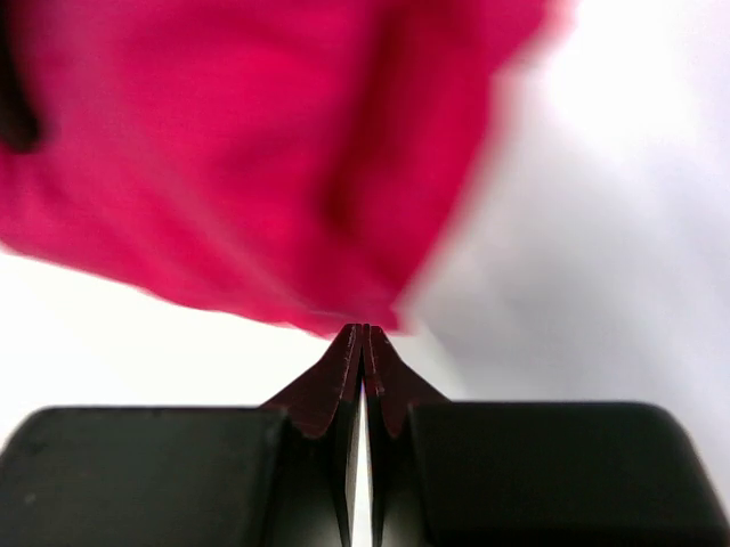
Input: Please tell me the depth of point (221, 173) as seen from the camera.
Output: That's 158 millimetres.
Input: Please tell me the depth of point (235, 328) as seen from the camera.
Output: That's 201 millimetres.
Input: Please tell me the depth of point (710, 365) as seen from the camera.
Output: That's 169 millimetres.
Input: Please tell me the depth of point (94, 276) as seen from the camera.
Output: That's 206 millimetres.
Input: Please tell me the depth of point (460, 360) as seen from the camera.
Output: That's 186 millimetres.
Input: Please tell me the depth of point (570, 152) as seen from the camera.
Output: That's 155 millimetres.
